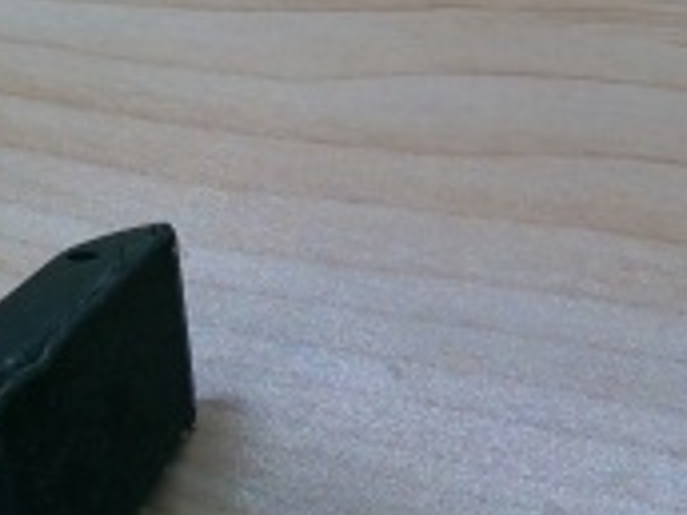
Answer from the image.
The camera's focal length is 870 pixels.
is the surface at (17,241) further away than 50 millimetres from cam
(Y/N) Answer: Y
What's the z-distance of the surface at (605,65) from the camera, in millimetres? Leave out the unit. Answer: 130
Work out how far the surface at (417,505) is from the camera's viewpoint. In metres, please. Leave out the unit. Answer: 0.094
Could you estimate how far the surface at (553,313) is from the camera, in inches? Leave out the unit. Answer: 4.2
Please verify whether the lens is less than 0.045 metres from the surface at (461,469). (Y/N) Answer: N
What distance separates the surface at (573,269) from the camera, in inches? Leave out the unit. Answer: 4.3
